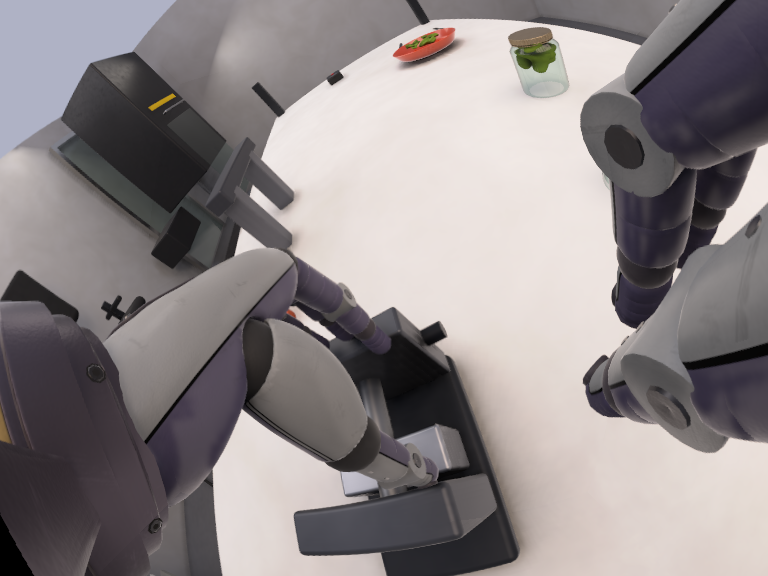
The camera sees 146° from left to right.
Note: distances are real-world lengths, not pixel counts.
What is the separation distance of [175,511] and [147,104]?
10.261ft

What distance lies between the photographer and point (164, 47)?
6.571 ft

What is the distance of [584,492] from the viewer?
17.7 cm

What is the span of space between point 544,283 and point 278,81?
3.748m

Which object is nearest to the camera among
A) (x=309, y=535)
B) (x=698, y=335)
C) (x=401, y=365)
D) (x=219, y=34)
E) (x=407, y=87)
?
(x=698, y=335)

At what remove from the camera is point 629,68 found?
2.2 centimetres

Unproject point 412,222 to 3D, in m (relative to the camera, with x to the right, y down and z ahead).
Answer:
(0.045, -0.102, 0.463)

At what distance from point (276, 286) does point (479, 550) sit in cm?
26.2

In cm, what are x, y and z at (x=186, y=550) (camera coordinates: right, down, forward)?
(-135.4, 180.0, 118.0)

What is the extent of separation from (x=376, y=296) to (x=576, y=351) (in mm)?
269

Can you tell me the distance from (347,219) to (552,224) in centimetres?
36.9

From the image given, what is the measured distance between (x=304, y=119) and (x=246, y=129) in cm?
258.2

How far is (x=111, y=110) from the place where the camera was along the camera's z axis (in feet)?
4.608

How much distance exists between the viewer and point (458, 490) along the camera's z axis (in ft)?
0.476

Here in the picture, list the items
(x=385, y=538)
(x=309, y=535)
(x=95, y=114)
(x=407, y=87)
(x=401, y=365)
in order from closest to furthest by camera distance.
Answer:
(x=385, y=538)
(x=309, y=535)
(x=401, y=365)
(x=407, y=87)
(x=95, y=114)

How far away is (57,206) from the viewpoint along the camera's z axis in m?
1.376

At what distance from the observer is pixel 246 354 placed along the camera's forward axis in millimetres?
72

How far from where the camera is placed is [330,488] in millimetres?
303

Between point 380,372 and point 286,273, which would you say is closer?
point 286,273

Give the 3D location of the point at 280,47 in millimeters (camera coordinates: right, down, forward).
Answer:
(-1165, -2707, 2499)

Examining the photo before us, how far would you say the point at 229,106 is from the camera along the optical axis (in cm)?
284.9

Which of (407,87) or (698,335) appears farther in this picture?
(407,87)

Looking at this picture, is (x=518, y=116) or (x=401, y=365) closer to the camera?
(x=401, y=365)
